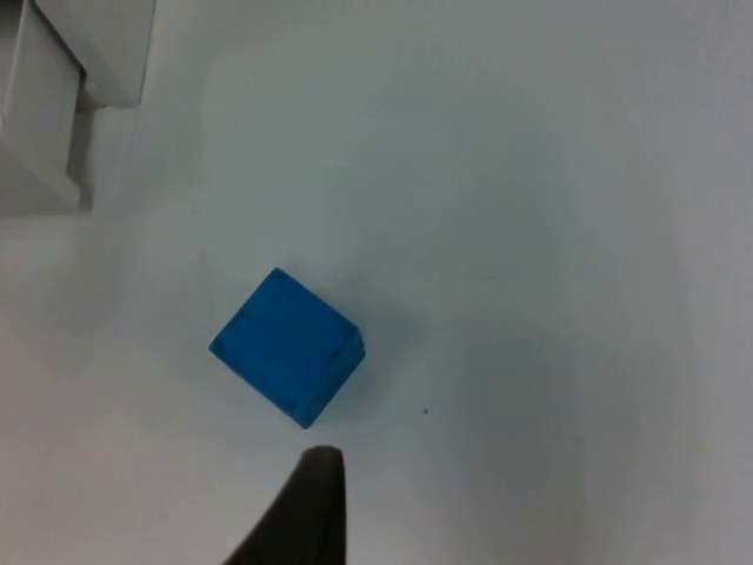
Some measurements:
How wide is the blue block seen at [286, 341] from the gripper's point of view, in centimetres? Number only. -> 6.4
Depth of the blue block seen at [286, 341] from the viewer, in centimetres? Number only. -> 32.2
